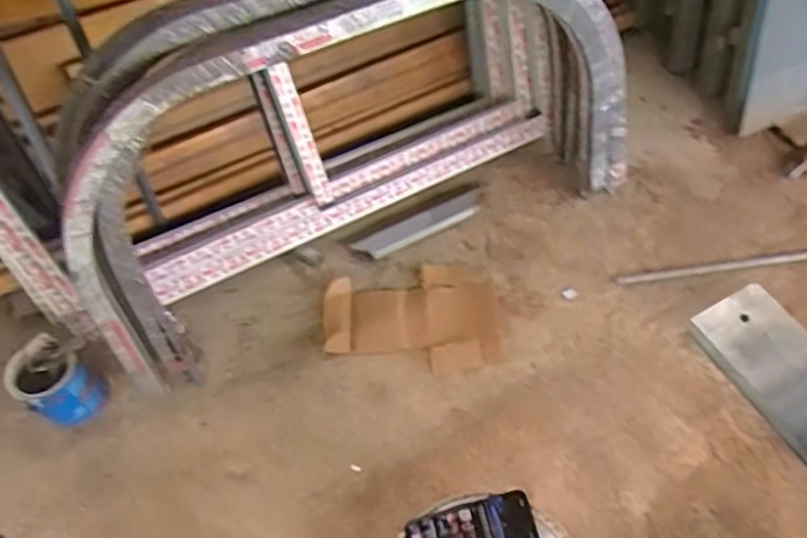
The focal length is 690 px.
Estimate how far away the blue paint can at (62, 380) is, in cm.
162.7
